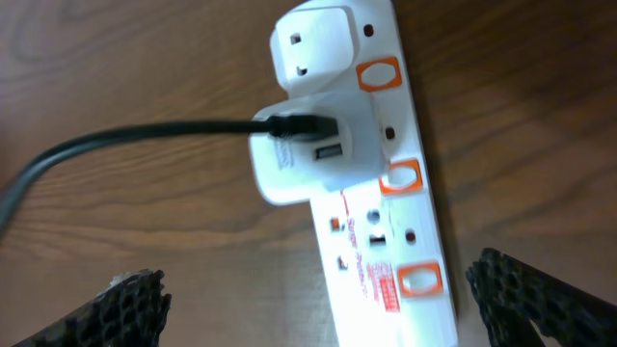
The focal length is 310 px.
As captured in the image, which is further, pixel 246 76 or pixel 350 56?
pixel 246 76

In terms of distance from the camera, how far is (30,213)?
375mm

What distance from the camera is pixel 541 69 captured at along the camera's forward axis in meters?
0.15

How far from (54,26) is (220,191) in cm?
26.9

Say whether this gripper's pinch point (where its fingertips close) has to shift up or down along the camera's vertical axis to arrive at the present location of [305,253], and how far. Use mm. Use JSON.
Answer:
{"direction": "down", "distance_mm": 22}

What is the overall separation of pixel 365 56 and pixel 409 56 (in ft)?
0.10

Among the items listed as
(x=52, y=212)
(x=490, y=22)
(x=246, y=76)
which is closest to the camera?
(x=490, y=22)

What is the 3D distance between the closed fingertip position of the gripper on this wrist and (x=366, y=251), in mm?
84

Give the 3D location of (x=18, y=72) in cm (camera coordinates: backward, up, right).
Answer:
(-36.1, 11.6, -33.4)

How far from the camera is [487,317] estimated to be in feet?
0.28

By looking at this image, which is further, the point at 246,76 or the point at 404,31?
the point at 246,76

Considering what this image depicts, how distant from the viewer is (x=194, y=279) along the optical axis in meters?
0.27

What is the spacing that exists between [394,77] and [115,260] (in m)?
0.31

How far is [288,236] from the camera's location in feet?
0.73

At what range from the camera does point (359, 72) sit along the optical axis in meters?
0.16

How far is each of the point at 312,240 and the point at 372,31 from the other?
13.4cm

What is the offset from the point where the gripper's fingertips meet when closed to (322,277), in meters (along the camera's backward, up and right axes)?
(-0.119, -0.037, 0.012)

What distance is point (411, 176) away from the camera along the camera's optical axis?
0.16 metres

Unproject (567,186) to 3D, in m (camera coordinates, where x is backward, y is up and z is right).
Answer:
(-0.153, -0.007, 0.129)

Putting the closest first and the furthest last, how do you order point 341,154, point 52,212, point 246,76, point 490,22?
point 341,154 < point 490,22 < point 246,76 < point 52,212

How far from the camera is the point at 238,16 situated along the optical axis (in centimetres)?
22.6

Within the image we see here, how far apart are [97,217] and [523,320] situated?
0.36 metres

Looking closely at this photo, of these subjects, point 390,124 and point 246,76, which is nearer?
point 390,124

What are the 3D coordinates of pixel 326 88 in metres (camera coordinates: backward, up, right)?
(-0.171, 0.046, 0.011)

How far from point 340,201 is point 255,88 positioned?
4.20 inches

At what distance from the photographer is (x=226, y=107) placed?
9.34 inches

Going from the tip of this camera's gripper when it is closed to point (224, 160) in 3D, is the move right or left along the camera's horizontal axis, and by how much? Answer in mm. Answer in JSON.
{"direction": "left", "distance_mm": 63}
